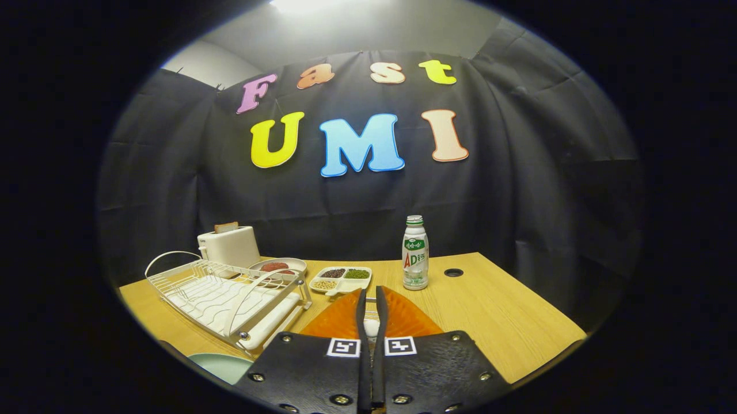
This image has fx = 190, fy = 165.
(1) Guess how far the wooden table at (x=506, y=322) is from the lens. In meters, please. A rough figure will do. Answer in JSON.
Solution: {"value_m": 0.21}
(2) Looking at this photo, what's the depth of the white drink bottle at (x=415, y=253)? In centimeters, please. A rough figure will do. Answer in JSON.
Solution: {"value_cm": 39}
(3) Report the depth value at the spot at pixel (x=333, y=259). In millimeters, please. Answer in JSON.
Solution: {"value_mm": 755}
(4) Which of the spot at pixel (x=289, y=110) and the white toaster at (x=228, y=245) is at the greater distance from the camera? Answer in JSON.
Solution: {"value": "spot at pixel (x=289, y=110)"}
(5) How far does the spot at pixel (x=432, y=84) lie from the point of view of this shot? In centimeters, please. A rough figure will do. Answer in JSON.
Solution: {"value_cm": 69}
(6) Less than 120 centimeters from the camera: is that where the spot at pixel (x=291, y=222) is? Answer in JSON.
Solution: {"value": true}
